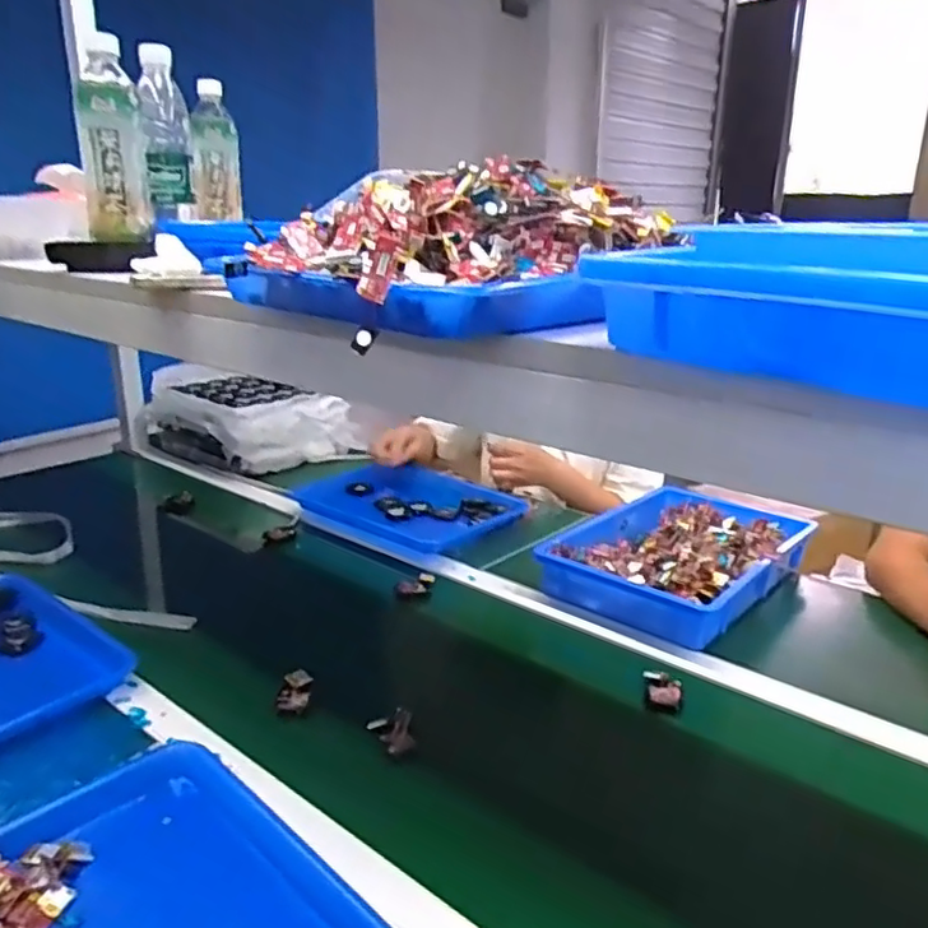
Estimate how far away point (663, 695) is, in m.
0.81
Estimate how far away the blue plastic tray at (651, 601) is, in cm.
108.1
